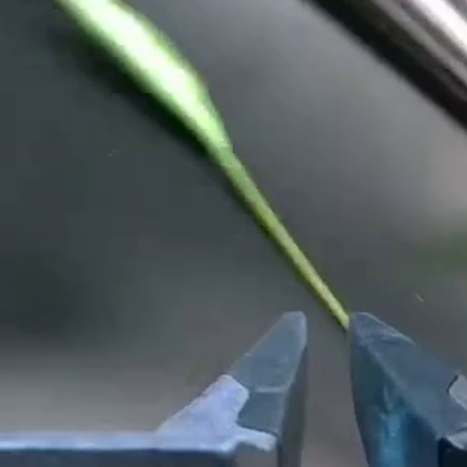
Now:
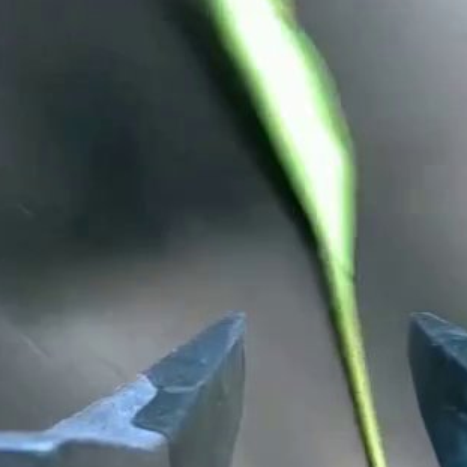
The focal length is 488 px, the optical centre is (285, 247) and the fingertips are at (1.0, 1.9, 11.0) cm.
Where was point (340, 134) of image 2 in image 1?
[187, 67]
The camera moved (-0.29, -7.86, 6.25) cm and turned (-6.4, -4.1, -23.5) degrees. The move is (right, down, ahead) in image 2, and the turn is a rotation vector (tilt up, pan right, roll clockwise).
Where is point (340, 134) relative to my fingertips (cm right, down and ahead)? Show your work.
Match in image 1: (187, 67)
Lens distortion: small
Without the rotation = (187, 67) rotated by (6.4, 4.1, 23.5) degrees = (312, -14)
Parallax in y = -14 − 134 = -148 px
Pixels from centre = -14 − 247 = -261 px
Depth = (focal length × move down − pixels from centre × move ahead) ÷ parallax = (488 × (-7.86) − (-261) × 6.25) ÷ (-148) = (-3835.68 − (-1631.25)) ÷ (-148) = -2204.43 ÷ (-148) = 14.9 cm
Right of the camera = (x − centre x) × depth ÷ focal length = (340 − 285) × 14.9 ÷ 488 = 1.7 cm
Down from the camera = (y − centre y) × depth ÷ focal length = (134 − 247) × 14.9 ÷ 488 = -3.5 cm
Offset = (right, down, depth) − fingertips = (1.7, -3.5, 14.9) − (1.0, 1.9, 11.0) = (0.7, -5.4, 3.9) cm
Between the fingers? no
